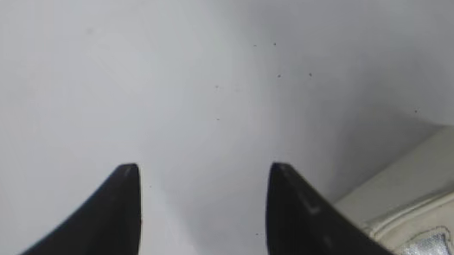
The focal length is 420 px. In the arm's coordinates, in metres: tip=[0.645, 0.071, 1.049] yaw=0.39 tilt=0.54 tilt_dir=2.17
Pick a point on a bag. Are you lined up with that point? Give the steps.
Bag: at (423, 227)
Where the gripper would land: (232, 160)
Offset right in the picture ≈ 0.110 m
Offset up in the picture ≈ -0.030 m
Picture right, in the arm's axes = (cos(yaw), sin(yaw)) = (cos(0.39), sin(0.39)) = (0.925, 0.380)
Picture up, in the arm's axes = (-sin(yaw), cos(yaw)) = (-0.380, 0.925)
Move = offset right × picture right + offset up × picture up = 0.110 × (0.925, 0.380) + (-0.030) × (-0.380, 0.925) = (0.113, 0.014) m
Goal = tip + move = (0.645, 0.071) + (0.113, 0.014) = (0.758, 0.085) m
Length of the move = √(0.113² + 0.014²) = 0.114 m
Lined up (within 0.02 m)? 0.114 ≥ 0.02, so no
